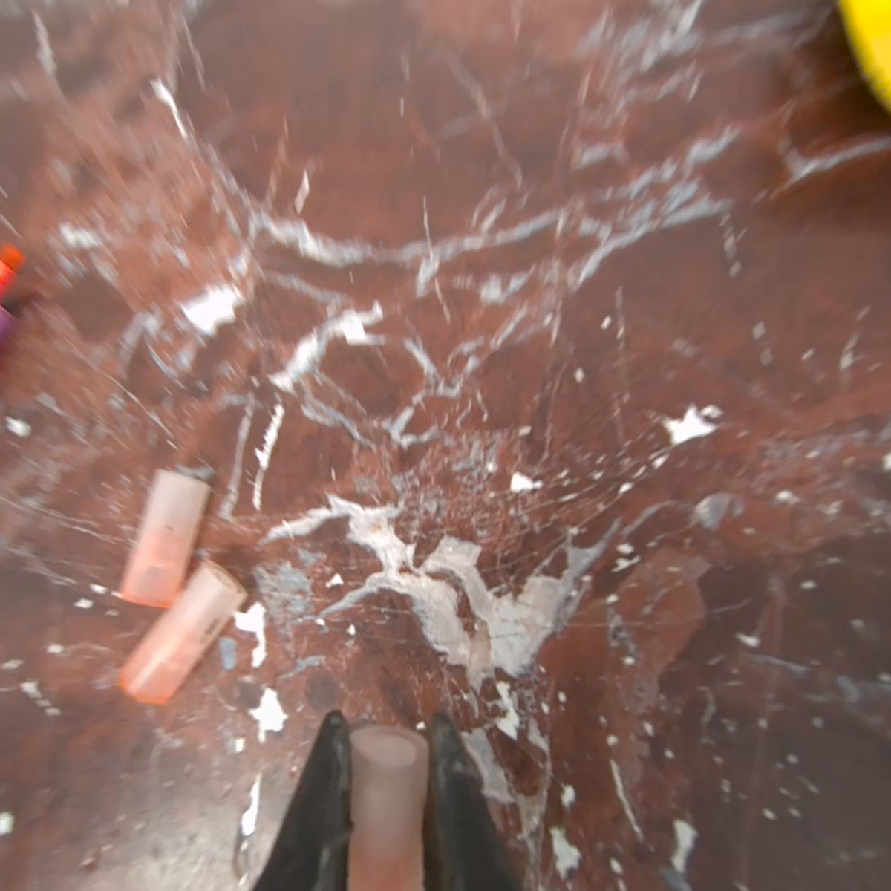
Question: I'd like to know the width of the pen cap @ (183, 632).
Answer: 1.6 centimeters

Question: Please report the distance between the lens and the pen cap @ (183, 632).
Answer: 14.0 centimeters

